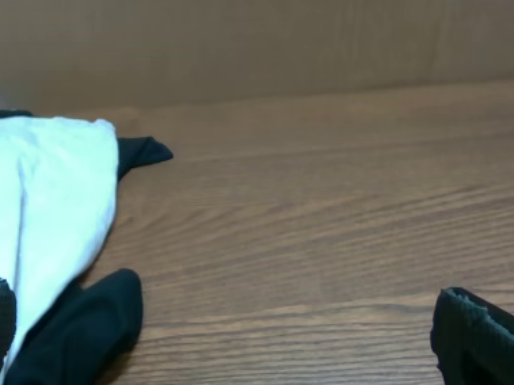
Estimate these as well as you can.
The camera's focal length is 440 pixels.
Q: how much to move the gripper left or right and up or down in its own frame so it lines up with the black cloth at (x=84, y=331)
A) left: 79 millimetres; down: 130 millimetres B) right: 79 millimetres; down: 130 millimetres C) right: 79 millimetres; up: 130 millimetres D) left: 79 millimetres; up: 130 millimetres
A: A
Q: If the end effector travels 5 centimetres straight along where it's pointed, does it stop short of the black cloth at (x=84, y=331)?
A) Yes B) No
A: A
